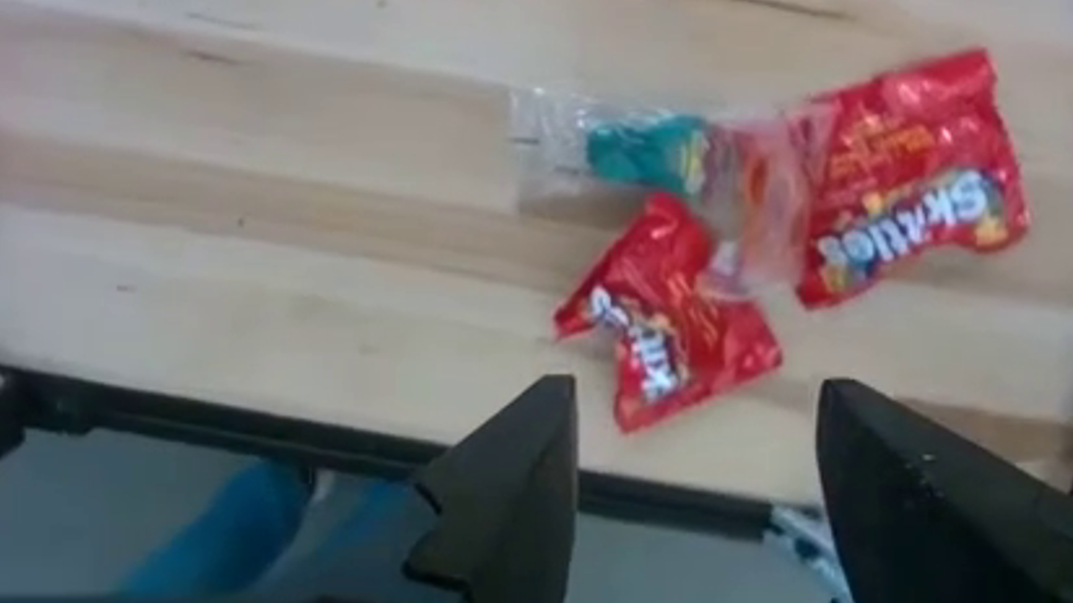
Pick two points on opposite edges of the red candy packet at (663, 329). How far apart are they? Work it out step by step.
Real size ≈ 6.4 cm
Endpoints: (610, 248), (707, 396)
Size in pixels = √((707 − 610)² + (396 − 248)²) = 177 px
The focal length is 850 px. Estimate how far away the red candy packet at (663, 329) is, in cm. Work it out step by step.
Depth = focal length × real size / size in pixels = 850 × 6.4 / 177 = 30.7 cm
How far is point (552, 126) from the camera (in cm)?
28.2
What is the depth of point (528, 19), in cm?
27.0
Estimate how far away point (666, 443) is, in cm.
32.2
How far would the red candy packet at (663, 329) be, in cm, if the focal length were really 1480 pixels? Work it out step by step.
Depth = focal length × real size / size in pixels = 1480 × 6.4 / 177 = 53.5 cm
